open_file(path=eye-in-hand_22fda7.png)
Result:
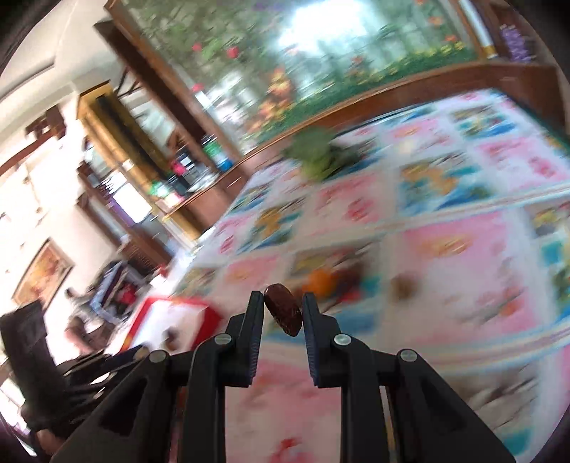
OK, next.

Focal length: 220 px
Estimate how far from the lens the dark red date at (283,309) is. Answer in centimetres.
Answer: about 11.8cm
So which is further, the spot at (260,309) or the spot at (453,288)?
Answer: the spot at (453,288)
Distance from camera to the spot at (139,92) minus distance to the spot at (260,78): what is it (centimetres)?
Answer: about 160.6cm
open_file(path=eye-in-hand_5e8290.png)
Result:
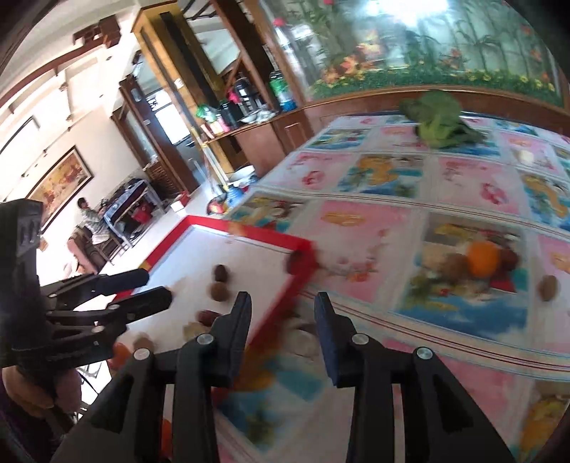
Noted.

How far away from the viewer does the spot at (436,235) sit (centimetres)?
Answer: about 17.9cm
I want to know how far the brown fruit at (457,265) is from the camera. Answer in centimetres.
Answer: about 14.6cm
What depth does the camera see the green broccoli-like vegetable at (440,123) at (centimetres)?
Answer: about 24.8cm
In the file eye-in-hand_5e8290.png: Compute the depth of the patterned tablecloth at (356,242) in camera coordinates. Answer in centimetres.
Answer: about 22.1cm
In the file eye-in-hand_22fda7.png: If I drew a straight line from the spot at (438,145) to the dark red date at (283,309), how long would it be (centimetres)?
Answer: about 35.4cm
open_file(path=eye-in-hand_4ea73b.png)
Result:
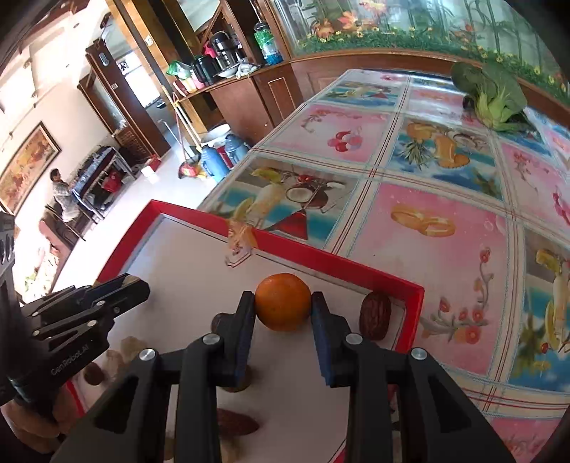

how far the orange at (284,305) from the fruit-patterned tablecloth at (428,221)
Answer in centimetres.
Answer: about 12.3cm
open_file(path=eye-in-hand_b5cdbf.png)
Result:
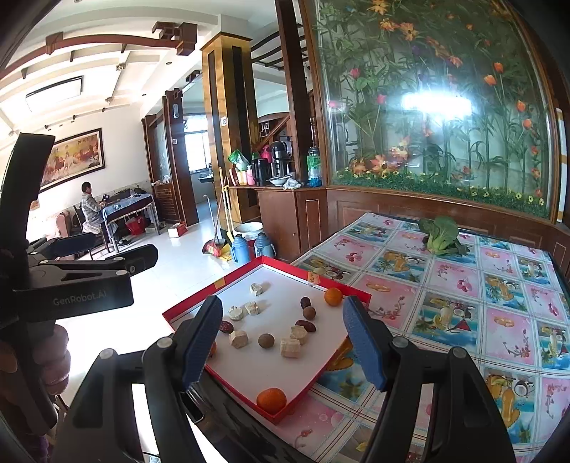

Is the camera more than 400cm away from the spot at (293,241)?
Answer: no
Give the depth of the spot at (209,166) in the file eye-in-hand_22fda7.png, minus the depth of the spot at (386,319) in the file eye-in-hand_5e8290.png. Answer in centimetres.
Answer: 140.3cm
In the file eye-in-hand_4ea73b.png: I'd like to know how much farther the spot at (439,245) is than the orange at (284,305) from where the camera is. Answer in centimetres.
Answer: about 2.0cm
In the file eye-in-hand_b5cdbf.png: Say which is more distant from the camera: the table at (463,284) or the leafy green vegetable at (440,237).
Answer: the leafy green vegetable
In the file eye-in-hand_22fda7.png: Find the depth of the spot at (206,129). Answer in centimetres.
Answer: about 145.2cm
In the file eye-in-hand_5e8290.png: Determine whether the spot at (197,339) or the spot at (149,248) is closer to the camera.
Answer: the spot at (197,339)
